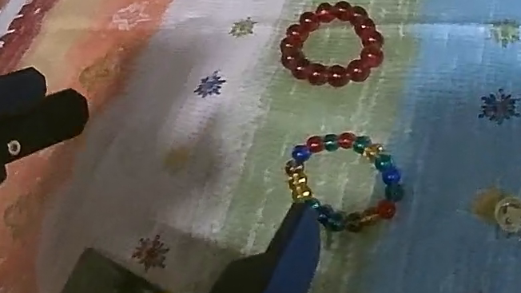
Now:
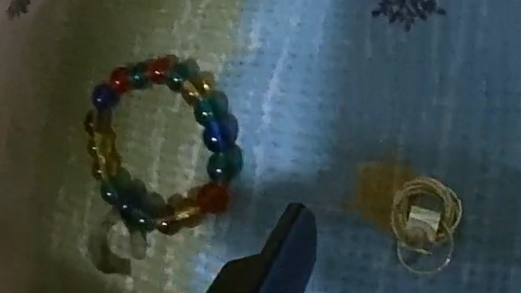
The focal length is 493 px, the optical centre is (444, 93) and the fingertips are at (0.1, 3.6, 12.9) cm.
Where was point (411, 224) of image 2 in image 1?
[506, 219]
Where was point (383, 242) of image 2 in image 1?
[491, 228]
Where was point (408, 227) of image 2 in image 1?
[505, 220]
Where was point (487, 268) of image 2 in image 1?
out of view
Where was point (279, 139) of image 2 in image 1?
[428, 178]
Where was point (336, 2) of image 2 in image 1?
[457, 109]
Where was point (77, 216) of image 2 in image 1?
[273, 225]
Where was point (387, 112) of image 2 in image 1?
[491, 164]
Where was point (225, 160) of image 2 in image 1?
[396, 189]
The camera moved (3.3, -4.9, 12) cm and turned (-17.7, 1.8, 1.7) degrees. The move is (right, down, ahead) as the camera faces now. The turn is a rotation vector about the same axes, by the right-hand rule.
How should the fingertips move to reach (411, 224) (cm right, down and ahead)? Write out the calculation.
In image 1: (506, 219)
Lens distortion: small
With the camera's turn undone = (506, 219) rotated by (17.7, -1.8, -1.7) degrees = (490, 62)
Shift in y = 62 − 224 = -162 px
Pixels from centre = 62 − 93 = -31 px
Depth = (focal length × move down − pixels from centre × move ahead) / shift = (493 × (-4.9) − (-31) × 12) / (-162) = (-2415.7 − (-372)) / (-162) = -2043.7 / (-162) = 12.6 cm
Right of the camera = (x − centre x) × depth / focal length = (411 − 444) × 12.6 / 493 = -0.8 cm
Down from the camera = (y − centre y) × depth / focal length = (224 − 93) × 12.6 / 493 = 3.3 cm
From the fingertips = (right, down, depth) − fingertips = (-0.8, 3.3, 12.6) − (0.1, 3.6, 12.9) = (-0.9, -0.3, -0.3) cm
Between the fingers? yes
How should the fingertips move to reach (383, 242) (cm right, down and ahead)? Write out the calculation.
In image 1: (491, 228)
Lens distortion: small
With the camera's turn undone = (491, 228) rotated by (17.7, -1.8, -1.7) degrees = (476, 71)
Shift in y = 71 − 242 = -171 px
Pixels from centre = 71 − 93 = -22 px
Depth = (focal length × move down − pixels from centre × move ahead) / shift = (493 × (-4.9) − (-22) × 12) / (-171) = (-2415.7 − (-264)) / (-171) = -2151.7 / (-171) = 12.6 cm
Right of the camera = (x − centre x) × depth / focal length = (383 − 444) × 12.6 / 493 = -1.6 cm
Down from the camera = (y − centre y) × depth / focal length = (242 − 93) × 12.6 / 493 = 3.8 cm
From the fingertips = (right, down, depth) − fingertips = (-1.6, 3.8, 12.6) − (0.1, 3.6, 12.9) = (-1.7, 0.2, -0.3) cm
Between the fingers? yes
